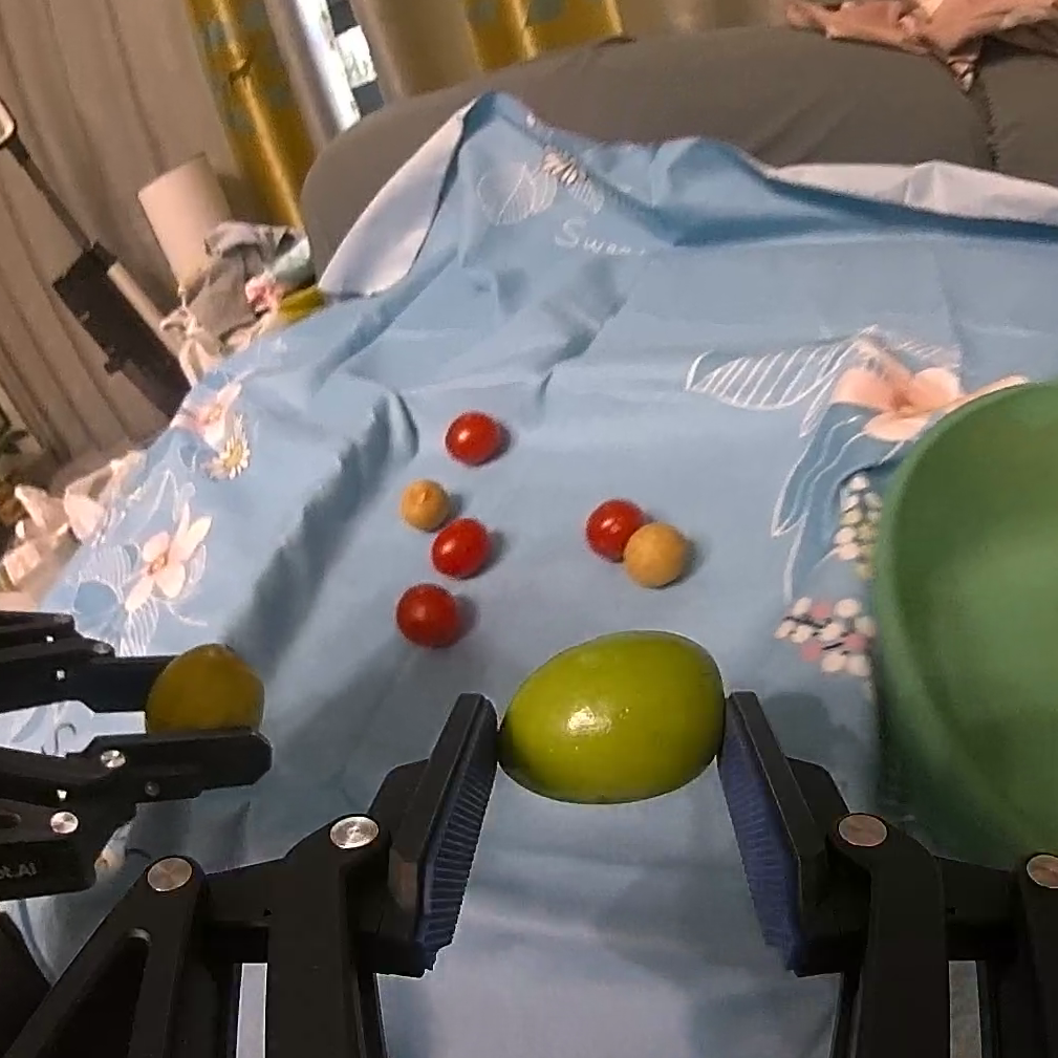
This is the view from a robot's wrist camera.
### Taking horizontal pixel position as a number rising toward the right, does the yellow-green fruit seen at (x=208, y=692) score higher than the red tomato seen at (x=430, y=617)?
no

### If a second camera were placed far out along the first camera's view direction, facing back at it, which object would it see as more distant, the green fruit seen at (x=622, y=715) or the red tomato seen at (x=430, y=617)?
the green fruit

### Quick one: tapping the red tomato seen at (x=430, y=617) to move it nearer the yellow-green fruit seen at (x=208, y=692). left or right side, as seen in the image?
right

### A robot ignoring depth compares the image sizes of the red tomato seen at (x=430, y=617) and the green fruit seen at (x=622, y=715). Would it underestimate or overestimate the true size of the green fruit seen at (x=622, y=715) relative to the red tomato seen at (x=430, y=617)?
overestimate

